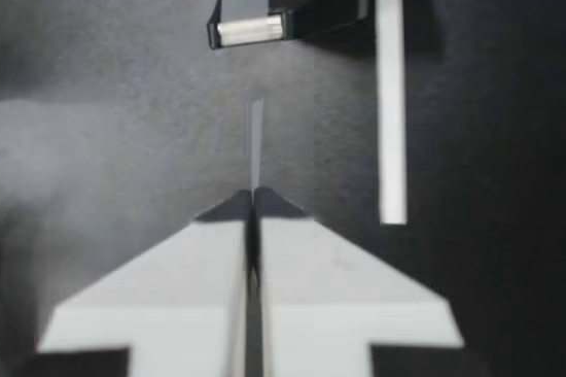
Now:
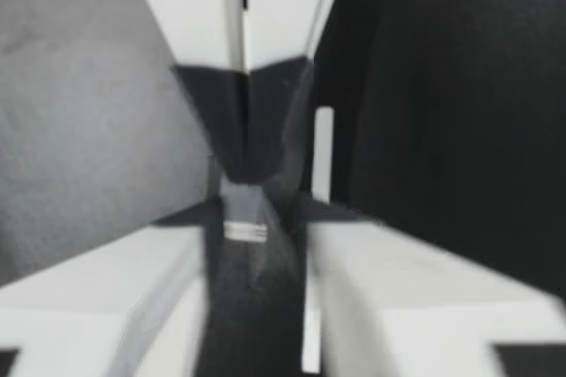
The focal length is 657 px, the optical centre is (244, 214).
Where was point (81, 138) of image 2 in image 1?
out of view
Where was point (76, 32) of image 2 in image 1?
out of view
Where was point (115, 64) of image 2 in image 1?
out of view
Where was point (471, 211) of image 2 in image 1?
out of view
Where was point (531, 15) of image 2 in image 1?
out of view
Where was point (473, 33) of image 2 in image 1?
out of view
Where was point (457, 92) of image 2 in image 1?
out of view
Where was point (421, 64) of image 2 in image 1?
out of view
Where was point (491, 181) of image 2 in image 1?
out of view
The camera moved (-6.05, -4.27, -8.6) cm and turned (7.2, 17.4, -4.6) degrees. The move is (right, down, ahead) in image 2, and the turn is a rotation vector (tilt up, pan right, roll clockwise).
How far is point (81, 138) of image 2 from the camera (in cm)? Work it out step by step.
Match in image 1: out of view, so can't triangulate
Estimated depth ~ 39.8 cm
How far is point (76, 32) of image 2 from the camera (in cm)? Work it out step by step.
Match in image 1: out of view, so can't triangulate
Estimated depth ~ 39.7 cm
